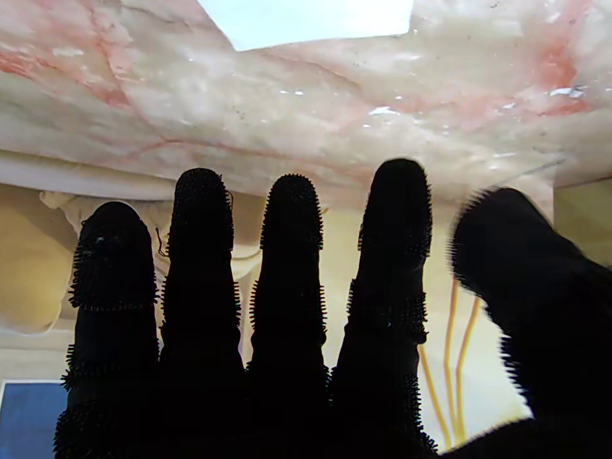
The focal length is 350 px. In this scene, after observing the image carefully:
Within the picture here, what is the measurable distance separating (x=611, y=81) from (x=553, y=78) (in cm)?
2.7

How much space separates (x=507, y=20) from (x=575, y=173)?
210 mm

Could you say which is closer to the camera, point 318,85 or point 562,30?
point 562,30

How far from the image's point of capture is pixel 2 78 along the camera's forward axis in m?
0.26

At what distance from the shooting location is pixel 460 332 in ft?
2.16

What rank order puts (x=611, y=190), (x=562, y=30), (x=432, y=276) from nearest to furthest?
1. (x=562, y=30)
2. (x=611, y=190)
3. (x=432, y=276)

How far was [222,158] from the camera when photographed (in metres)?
0.39

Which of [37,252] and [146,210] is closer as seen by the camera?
[37,252]

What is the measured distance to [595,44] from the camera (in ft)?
0.54

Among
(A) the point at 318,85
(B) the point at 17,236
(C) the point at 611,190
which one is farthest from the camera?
(B) the point at 17,236

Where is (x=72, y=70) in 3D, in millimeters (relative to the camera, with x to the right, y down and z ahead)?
(-166, -113, 234)

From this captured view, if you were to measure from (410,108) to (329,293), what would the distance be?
40.2 cm

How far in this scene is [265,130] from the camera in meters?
0.30

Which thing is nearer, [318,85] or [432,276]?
[318,85]

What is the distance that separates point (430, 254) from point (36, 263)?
0.62m

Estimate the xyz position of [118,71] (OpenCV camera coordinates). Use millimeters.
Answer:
(-129, -109, 230)

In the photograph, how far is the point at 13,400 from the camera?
36.2 cm

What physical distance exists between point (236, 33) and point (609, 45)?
0.17 metres

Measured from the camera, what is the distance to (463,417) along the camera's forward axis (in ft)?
2.06

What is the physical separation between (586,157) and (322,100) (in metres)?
0.20

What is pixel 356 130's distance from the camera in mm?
279

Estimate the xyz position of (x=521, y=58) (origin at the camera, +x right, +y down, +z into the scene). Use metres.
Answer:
(0.104, -0.084, 0.180)

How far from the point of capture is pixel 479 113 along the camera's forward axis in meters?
0.24
